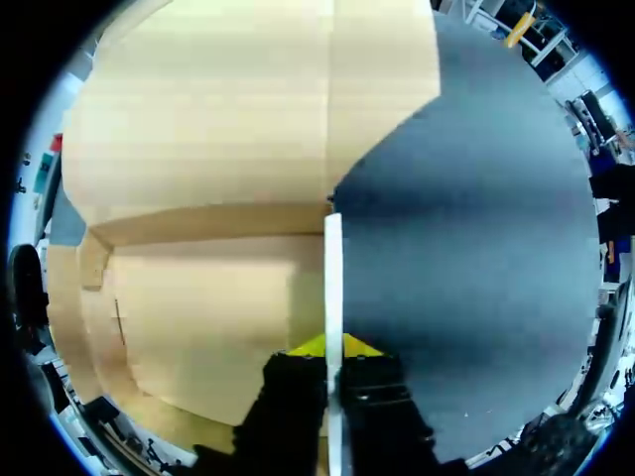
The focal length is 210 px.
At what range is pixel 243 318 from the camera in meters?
0.11

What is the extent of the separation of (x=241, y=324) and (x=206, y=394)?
0.07 m

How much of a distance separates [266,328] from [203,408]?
0.10 meters

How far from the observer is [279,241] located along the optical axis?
0.11 metres

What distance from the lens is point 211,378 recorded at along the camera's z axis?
0.11 metres

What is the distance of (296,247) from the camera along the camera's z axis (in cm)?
11.1

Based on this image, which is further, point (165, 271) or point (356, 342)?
point (165, 271)

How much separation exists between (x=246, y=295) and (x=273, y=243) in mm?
33

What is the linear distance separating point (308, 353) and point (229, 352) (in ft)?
0.21

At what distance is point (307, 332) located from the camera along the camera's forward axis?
10.9cm

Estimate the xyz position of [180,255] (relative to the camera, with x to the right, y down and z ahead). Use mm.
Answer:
(-100, 0, 111)

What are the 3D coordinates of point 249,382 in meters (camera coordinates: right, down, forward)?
(-0.053, 0.081, 0.107)

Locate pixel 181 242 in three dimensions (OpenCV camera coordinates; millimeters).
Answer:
(-101, -8, 112)

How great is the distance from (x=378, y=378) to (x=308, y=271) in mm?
65

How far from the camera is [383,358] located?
0.243ft

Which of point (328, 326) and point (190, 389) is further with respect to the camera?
point (190, 389)

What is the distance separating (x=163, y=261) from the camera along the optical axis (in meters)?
0.11

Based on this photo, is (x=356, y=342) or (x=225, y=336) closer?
(x=356, y=342)

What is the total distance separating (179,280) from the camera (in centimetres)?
11.0

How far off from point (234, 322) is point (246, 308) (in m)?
0.01

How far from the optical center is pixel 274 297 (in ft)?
0.36
